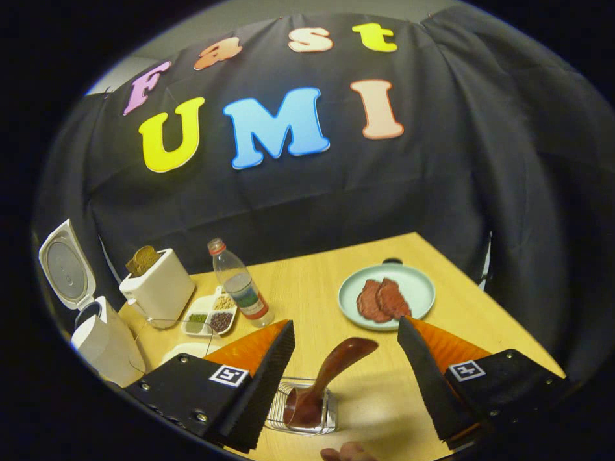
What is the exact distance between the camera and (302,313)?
1.415ft

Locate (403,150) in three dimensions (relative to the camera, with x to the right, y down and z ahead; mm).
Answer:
(356, -357, 687)

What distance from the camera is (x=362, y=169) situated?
0.72m

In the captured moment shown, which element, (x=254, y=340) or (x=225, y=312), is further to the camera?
(x=225, y=312)

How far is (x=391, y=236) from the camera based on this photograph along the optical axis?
0.79 metres

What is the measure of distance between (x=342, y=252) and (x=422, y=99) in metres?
0.80

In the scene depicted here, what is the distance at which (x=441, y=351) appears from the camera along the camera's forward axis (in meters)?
0.07

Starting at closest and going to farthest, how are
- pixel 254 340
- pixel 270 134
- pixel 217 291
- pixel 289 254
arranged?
pixel 254 340, pixel 217 291, pixel 270 134, pixel 289 254

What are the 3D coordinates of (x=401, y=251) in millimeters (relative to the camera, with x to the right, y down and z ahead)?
(270, 70, 559)

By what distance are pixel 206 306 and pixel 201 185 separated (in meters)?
0.51

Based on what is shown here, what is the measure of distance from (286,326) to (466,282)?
43.4cm

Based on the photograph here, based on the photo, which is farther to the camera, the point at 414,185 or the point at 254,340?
the point at 414,185

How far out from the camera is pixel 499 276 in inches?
22.31

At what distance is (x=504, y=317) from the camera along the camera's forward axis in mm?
222

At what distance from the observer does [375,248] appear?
619 mm

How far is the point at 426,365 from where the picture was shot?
0.231 ft

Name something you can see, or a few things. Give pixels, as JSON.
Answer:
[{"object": "wire-mesh chopstick holder", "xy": [328, 415]}, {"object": "clear plastic bottle", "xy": [241, 290]}, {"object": "dark reddish-brown wooden spoon", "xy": [323, 381]}, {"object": "white toaster", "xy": [156, 292]}]

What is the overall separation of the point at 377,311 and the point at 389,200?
0.54 metres
